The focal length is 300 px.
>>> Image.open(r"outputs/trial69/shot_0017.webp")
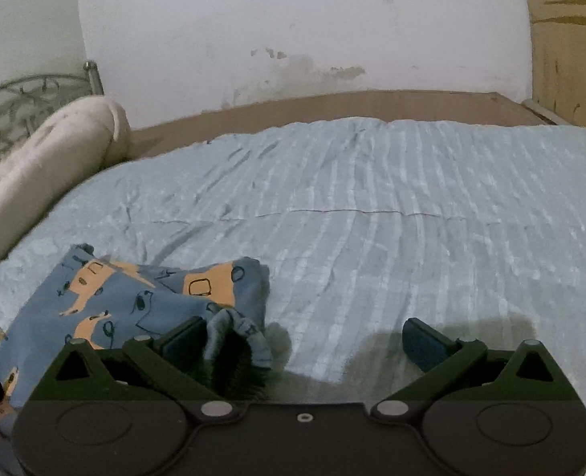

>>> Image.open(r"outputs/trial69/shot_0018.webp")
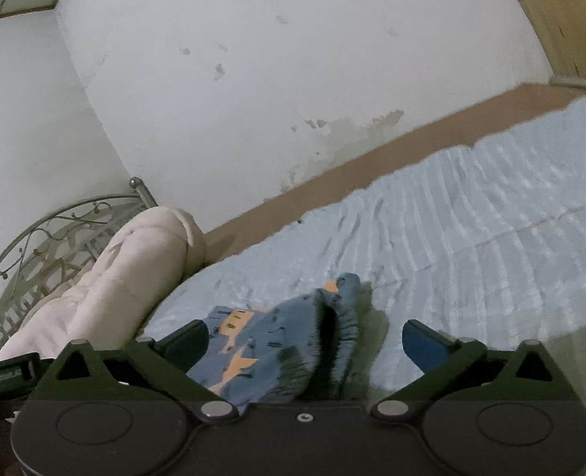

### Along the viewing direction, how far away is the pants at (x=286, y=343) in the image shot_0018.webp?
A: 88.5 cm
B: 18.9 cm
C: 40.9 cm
B: 18.9 cm

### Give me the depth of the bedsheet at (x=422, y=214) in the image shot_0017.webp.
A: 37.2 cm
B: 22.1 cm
B: 22.1 cm

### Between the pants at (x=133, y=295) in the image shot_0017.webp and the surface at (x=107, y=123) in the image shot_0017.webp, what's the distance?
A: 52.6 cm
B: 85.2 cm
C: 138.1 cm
B: 85.2 cm

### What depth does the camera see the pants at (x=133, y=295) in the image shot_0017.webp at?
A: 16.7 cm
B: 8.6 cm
A: 16.7 cm

